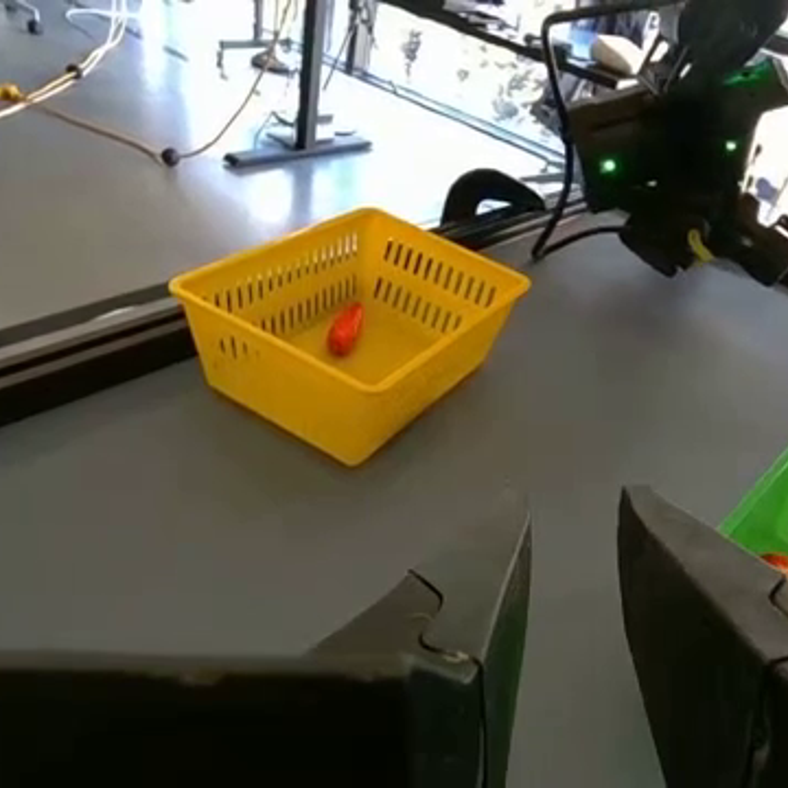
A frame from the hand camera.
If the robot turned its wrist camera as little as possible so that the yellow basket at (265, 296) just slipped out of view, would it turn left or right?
Right
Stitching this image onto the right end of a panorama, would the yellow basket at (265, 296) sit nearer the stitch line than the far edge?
Yes
